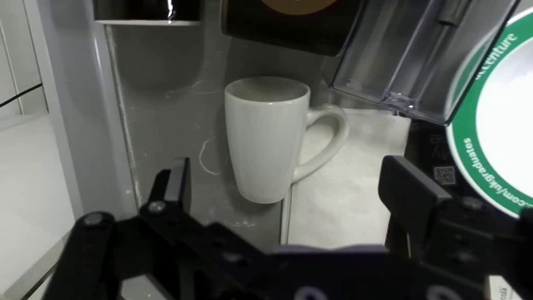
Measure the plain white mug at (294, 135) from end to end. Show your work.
Actual size ≈ 10.2 cm
Edges: (229, 144), (348, 128)
Size in pixels = √((348 − 229)² + (144 − 128)²) = 120 px
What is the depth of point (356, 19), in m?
0.226
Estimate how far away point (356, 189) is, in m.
0.322
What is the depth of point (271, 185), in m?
0.303
